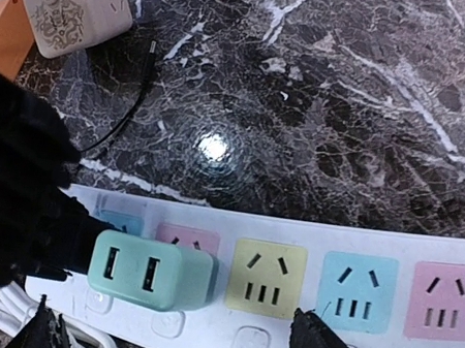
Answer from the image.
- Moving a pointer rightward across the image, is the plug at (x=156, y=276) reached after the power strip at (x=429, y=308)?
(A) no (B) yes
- (A) no
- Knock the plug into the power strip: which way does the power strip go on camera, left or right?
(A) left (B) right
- (B) right
